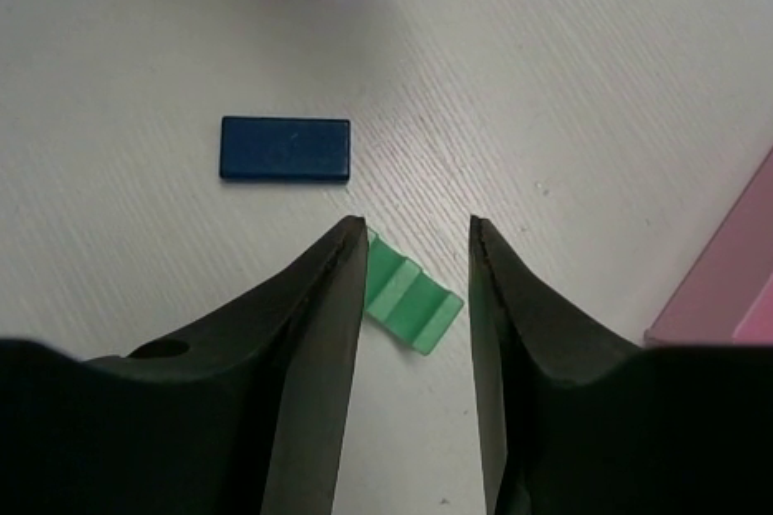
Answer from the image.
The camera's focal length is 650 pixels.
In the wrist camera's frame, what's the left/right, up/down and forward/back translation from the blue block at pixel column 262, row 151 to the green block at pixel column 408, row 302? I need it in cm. 6.8 cm right, 6.8 cm down, 1.0 cm back
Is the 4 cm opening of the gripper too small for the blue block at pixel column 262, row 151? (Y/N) N
